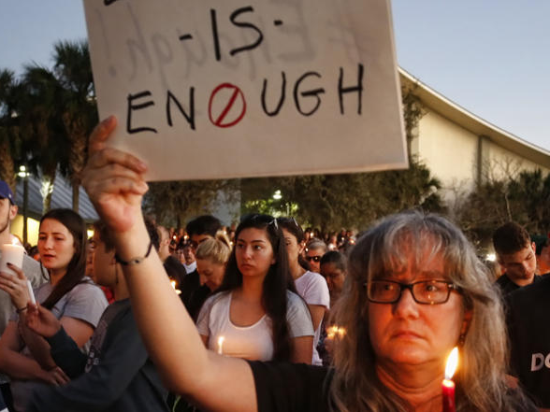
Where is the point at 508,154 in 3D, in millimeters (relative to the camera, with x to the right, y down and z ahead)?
(20300, -4533, 57708)

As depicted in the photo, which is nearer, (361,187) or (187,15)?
(187,15)

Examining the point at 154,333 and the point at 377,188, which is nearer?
the point at 154,333

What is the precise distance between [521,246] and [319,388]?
10.7ft

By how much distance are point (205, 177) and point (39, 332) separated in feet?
6.80

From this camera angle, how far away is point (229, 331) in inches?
155

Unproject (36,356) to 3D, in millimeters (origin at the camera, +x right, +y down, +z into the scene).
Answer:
(-1208, 773, 3594)

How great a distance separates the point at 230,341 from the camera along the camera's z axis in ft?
12.8

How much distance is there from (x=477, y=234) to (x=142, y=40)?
36.6 metres

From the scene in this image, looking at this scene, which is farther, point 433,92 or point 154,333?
point 433,92

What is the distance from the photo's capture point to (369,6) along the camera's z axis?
1.50 metres

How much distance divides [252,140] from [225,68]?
18 cm

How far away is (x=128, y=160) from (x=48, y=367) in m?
2.37

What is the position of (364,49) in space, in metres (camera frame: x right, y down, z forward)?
(0.20, -0.34, 1.50)

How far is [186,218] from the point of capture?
35609 millimetres

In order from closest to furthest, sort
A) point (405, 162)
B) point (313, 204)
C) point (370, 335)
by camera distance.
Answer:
1. point (405, 162)
2. point (370, 335)
3. point (313, 204)

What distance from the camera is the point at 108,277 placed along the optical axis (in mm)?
3627

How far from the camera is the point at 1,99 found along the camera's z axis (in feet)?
111

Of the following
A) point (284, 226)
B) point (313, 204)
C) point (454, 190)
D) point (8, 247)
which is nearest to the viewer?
point (8, 247)

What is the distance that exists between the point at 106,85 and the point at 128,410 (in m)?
2.02

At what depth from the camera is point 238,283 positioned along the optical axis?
4.17m

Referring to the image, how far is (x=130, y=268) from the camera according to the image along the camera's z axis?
152 cm

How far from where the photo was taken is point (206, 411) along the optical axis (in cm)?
163
